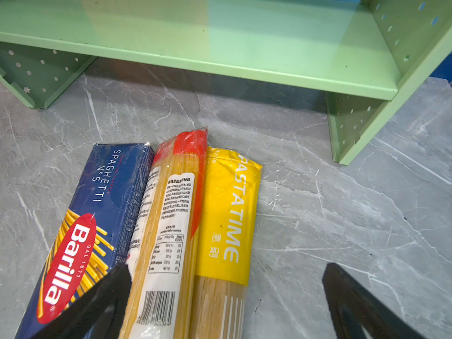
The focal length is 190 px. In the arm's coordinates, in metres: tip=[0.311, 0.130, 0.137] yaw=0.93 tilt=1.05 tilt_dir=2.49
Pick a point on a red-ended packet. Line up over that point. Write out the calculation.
Red-ended packet: pixel (161, 258)
Going straight down, the gripper lands at: (226, 284)
Error right in the image ≈ -0.056 m
Error up in the image ≈ 0.018 m
Image right, in the arm's axes = (cos(yaw), sin(yaw)) = (cos(0.93), sin(0.93)) = (0.598, 0.802)
Image up, in the arm's axes = (-sin(yaw), cos(yaw)) = (-0.802, 0.598)
Move = error right × image right + error up × image up = -0.056 × (0.598, 0.802) + 0.018 × (-0.802, 0.598) = (-0.048, -0.034) m
Target = tip + move = (0.311, 0.130) + (-0.048, -0.034) = (0.263, 0.096) m
Distance to move = √((-0.048)² + (-0.034)²) = 0.059 m
Already lined up (within 0.02 m)? 0.059 ≥ 0.02, so no
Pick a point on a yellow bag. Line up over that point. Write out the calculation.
Yellow bag: pixel (233, 173)
Going straight down, the gripper lands at: (226, 284)
Error right in the image ≈ 0.010 m
Error up in the image ≈ 0.112 m
Image right, in the arm's axes = (cos(yaw), sin(yaw)) = (cos(0.93), sin(0.93)) = (0.598, 0.802)
Image up, in the arm's axes = (-sin(yaw), cos(yaw)) = (-0.802, 0.598)
Move = error right × image right + error up × image up = 0.010 × (0.598, 0.802) + 0.112 × (-0.802, 0.598) = (-0.084, 0.075) m
Target = tip + move = (0.311, 0.130) + (-0.084, 0.075) = (0.227, 0.205) m
Distance to move = √((-0.084)² + 0.075²) = 0.113 m
Already lined up (within 0.02 m)? 0.113 ≥ 0.02, so no
